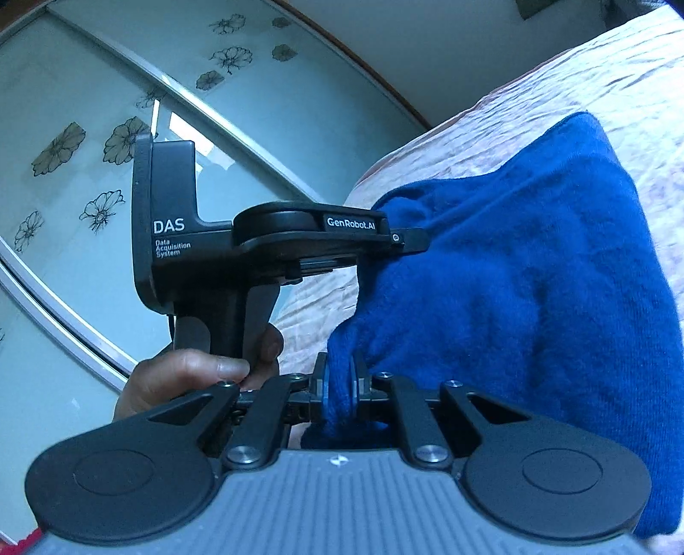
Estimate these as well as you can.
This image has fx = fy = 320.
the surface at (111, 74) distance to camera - 27 in.
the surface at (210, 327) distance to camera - 7 in.
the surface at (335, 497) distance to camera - 2 in.
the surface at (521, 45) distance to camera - 32 in.
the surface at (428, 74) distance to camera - 45 in.
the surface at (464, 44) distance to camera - 37 in.
